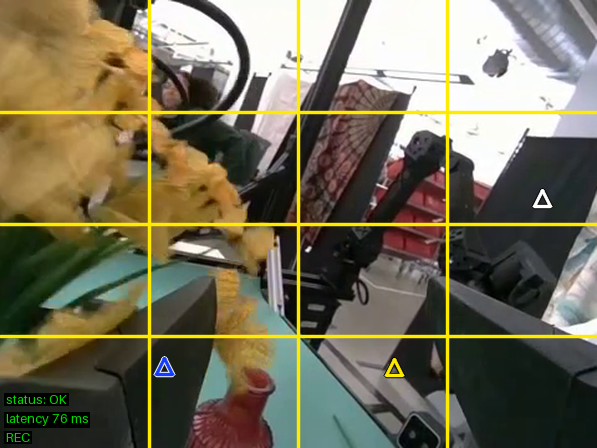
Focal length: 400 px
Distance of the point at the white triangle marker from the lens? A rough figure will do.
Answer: 2.2m
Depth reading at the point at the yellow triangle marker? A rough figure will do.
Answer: 2.8m
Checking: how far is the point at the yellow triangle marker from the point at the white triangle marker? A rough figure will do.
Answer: 1.4m
